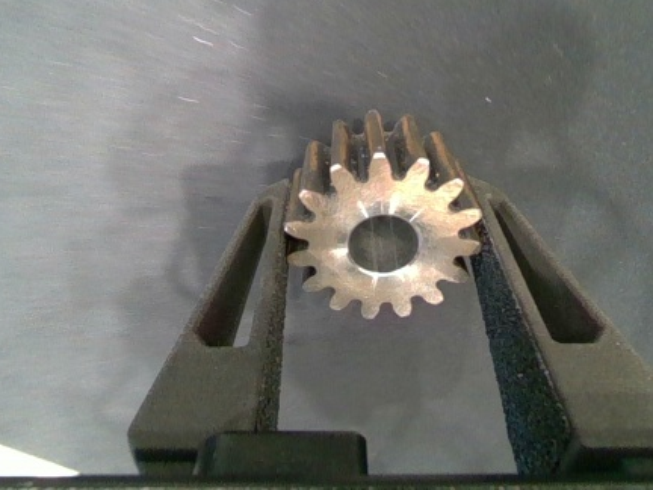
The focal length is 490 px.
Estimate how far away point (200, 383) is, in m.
0.070
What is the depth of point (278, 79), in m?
0.120
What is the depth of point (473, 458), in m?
0.192
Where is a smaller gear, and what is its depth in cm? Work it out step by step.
Pixel: (380, 241)
Edges: (365, 316), (405, 119)
Size in pixels = sqrt((405 - 365)^2 + (316 - 119)^2) = 201 px
Physical size ≈ 4.7 cm
Depth = focal length * physical size / size in pixels = 490 * 4.7 / 201 = 11.5 cm
